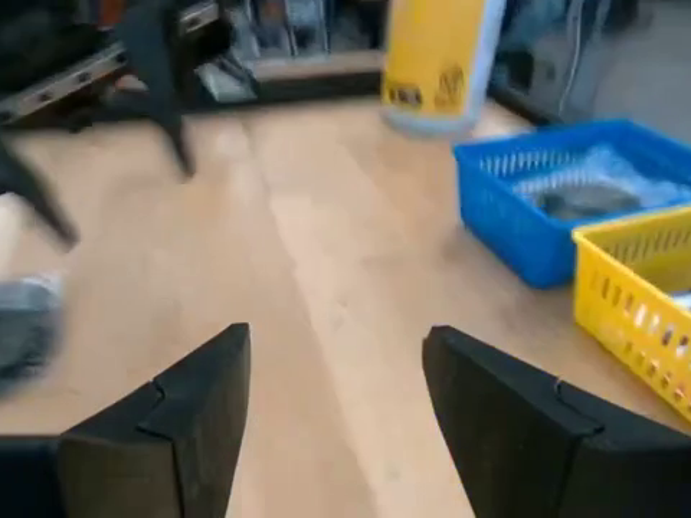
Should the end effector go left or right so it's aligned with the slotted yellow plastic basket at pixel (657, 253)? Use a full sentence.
Relative to my fingers, the slotted yellow plastic basket at pixel (657, 253) is on my right.

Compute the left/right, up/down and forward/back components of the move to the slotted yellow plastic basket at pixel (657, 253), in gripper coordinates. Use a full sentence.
Shift 7.9 in to the right, 1.4 in down and 6.3 in forward.

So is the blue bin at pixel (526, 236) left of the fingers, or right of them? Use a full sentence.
The side of the gripper that the blue bin at pixel (526, 236) is on is the right.

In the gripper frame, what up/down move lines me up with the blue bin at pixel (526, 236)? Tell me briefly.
It's 1.2 in down in the gripper's frame.

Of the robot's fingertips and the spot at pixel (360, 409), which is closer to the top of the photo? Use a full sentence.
The robot's fingertips are closer to the top edge than the spot at pixel (360, 409).

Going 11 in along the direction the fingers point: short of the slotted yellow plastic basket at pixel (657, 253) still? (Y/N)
N.

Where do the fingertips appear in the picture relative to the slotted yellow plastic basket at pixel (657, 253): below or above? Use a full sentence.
In the picture, the fingertips are below the slotted yellow plastic basket at pixel (657, 253).

